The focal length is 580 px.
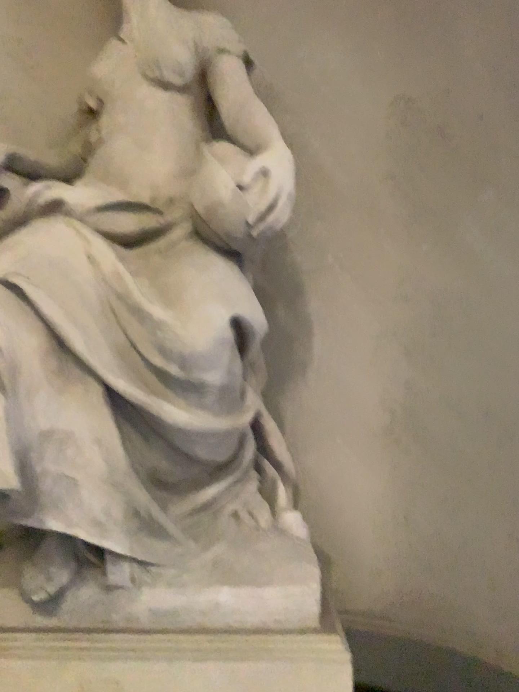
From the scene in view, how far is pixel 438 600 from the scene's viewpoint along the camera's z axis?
2.47m

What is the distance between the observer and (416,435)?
261 centimetres

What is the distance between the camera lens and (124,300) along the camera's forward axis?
6.12 ft

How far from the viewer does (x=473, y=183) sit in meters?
2.47

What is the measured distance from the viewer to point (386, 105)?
2848 millimetres

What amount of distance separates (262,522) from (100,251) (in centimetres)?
120

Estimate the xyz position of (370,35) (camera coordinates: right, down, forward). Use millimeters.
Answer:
(559, -1573, 2943)

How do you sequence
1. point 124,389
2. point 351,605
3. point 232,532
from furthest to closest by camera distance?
point 351,605, point 232,532, point 124,389

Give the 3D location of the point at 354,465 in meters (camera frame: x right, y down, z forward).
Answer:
(0.45, 0.58, 2.77)

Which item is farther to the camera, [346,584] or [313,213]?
[313,213]

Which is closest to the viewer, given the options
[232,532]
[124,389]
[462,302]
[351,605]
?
[124,389]

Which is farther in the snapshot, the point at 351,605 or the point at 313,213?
the point at 313,213

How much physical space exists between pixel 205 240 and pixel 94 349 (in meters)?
0.60

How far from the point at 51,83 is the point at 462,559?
311cm

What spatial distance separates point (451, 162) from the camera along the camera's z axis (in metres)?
2.57

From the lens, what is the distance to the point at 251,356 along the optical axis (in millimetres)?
2365

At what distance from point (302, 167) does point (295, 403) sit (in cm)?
124

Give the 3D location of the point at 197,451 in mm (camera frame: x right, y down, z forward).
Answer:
(-229, 390, 2096)

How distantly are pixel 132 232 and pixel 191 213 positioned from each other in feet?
0.83

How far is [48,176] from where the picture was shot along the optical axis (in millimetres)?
2916

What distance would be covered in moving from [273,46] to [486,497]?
2561 mm

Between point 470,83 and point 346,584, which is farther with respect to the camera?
point 346,584

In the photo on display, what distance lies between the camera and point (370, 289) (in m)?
2.81
